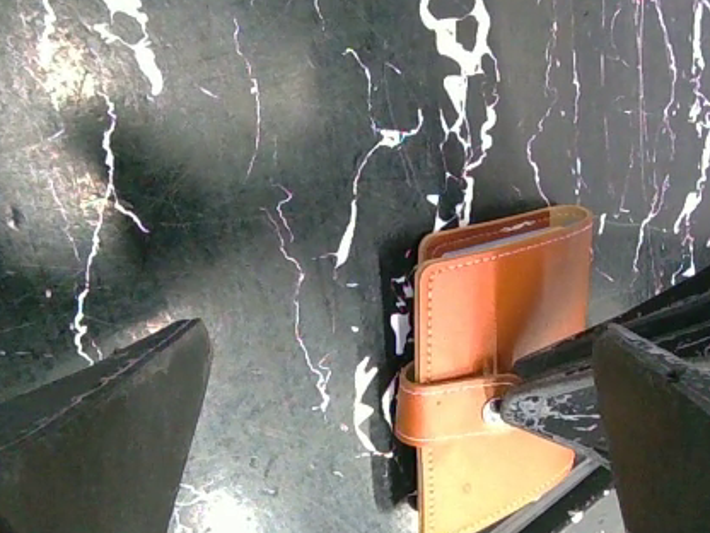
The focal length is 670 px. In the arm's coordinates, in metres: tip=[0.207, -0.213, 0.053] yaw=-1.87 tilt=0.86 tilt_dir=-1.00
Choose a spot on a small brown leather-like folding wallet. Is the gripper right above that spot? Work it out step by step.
Small brown leather-like folding wallet: pixel (500, 286)
Where the gripper would land: (298, 287)
Gap right in the image ≈ 0.060 m
Gap up in the image ≈ -0.005 m
Image right, in the arm's axes = (cos(yaw), sin(yaw)) = (cos(-1.87), sin(-1.87)) = (-0.295, -0.956)
Image up, in the arm's axes = (-sin(yaw), cos(yaw)) = (0.956, -0.295)
Move = gap right × image right + gap up × image up = 0.060 × (-0.295, -0.956) + (-0.005) × (0.956, -0.295) = (-0.022, -0.056) m
Target = tip + move = (0.207, -0.213) + (-0.022, -0.056) = (0.185, -0.269) m
Distance to move = √((-0.022)² + (-0.056)²) = 0.060 m
Lined up (within 0.02 m)? 0.060 ≥ 0.02, so no
